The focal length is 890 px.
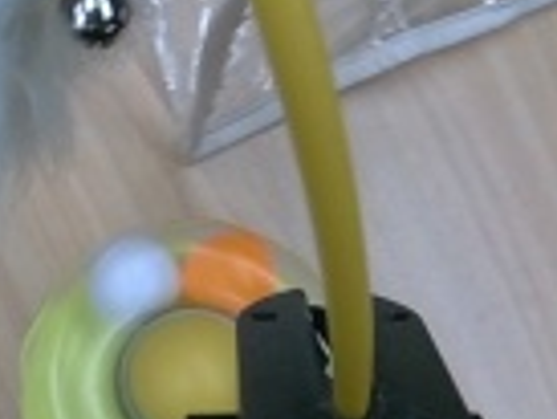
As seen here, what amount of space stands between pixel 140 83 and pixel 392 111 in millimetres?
101

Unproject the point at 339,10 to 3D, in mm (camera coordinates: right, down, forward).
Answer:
(24, -78, 362)

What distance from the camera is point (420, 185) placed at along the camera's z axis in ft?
1.186

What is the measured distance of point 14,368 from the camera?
31.4 cm

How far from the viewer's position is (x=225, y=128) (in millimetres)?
339

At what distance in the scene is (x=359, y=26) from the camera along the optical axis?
1.190 feet

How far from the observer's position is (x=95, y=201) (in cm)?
32.9

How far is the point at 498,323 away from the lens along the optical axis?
36.1cm

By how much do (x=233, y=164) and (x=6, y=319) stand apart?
0.103 m

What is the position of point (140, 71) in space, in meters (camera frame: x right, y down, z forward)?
(-0.052, -0.052, 0.340)

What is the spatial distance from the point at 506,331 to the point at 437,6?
0.136 m

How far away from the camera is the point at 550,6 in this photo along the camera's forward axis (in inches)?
15.23

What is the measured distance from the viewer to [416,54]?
0.362 meters

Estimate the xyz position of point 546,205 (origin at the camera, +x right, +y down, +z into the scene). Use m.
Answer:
(0.112, -0.001, 0.374)

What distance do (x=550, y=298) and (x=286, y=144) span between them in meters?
0.128

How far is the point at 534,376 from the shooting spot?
0.362 meters
